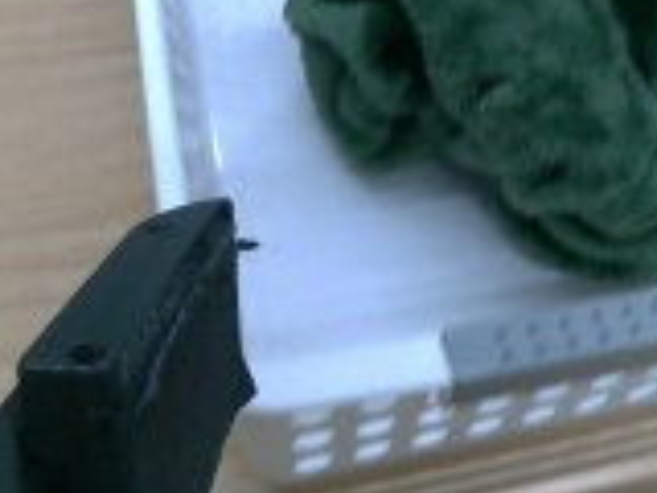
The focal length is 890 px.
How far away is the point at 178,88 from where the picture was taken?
0.764ft

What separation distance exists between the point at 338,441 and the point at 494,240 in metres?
0.093

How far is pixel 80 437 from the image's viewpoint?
72mm

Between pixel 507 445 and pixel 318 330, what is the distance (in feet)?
0.196

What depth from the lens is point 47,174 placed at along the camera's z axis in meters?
0.284

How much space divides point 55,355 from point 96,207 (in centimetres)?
21.1

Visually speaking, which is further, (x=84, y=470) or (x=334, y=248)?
(x=334, y=248)

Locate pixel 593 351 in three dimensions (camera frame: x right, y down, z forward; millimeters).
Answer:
(49, 19, 161)

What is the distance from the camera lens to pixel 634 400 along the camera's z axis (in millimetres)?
225

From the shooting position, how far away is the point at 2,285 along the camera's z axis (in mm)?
261

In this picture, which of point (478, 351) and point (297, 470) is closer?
point (478, 351)

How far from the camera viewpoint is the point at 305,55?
0.886 ft

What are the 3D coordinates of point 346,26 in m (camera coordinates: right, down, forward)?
(0.005, -0.060, 0.241)

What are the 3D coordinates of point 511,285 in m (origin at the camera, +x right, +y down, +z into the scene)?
(0.053, 0.011, 0.256)

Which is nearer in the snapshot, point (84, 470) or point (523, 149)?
point (84, 470)

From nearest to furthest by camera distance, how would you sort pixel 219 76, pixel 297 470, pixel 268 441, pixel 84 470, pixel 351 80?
pixel 84 470, pixel 268 441, pixel 297 470, pixel 351 80, pixel 219 76

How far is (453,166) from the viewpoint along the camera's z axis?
0.280 meters

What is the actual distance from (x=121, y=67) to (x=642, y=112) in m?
0.177

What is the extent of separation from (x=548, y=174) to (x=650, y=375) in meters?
0.055

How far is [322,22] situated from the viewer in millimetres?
249

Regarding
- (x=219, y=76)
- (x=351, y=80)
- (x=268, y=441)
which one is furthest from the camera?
(x=219, y=76)

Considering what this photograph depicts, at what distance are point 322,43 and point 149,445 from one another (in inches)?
7.94

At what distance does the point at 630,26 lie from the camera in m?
0.227
